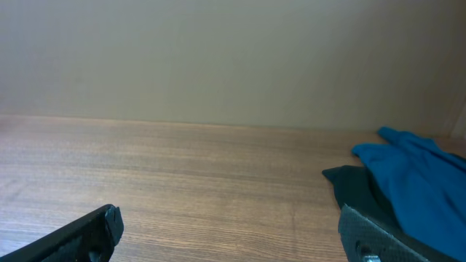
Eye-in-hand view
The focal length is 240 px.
Query: Quick sanity check: is the black garment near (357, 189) closer than 7 inches to the end effector tips?
Options: No | Yes
Result: No
